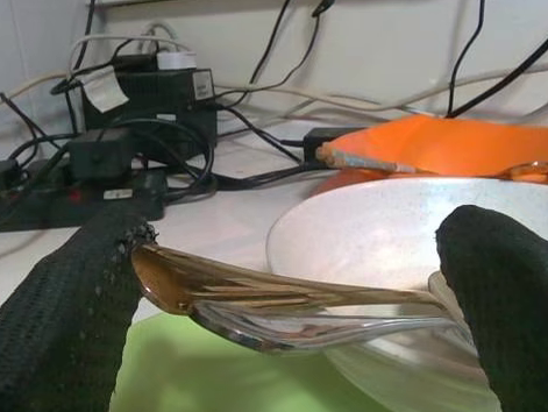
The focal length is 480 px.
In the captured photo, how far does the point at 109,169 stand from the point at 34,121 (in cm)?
29.5

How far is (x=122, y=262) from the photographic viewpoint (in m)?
0.084

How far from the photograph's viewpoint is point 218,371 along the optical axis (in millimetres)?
196

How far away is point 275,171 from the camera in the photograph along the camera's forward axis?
1.612 ft

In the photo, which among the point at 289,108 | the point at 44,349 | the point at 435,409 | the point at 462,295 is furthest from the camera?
the point at 289,108

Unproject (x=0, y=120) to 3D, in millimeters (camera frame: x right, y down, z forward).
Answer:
(-353, -110, 585)

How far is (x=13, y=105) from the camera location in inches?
21.23

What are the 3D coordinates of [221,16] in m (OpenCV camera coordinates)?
(-0.074, -0.266, 0.650)

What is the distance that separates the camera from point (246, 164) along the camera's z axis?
56.3 centimetres

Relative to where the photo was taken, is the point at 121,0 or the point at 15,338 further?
the point at 121,0

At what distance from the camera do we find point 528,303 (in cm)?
7.2

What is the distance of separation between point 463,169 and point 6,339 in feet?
1.377

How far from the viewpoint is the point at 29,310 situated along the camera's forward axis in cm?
6.4

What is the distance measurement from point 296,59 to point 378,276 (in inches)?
17.87

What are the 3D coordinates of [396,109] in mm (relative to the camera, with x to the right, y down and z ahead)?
(143, -113, 556)

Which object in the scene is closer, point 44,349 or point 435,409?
point 44,349

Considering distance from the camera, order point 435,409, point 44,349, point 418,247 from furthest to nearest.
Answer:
point 418,247 → point 435,409 → point 44,349

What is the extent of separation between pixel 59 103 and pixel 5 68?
8.3 cm

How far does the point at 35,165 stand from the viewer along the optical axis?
43.4 centimetres

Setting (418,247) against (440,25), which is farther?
(440,25)

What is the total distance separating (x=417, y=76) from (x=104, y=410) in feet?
1.810

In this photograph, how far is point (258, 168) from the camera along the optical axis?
0.546 meters

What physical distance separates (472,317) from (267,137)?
1.723 ft
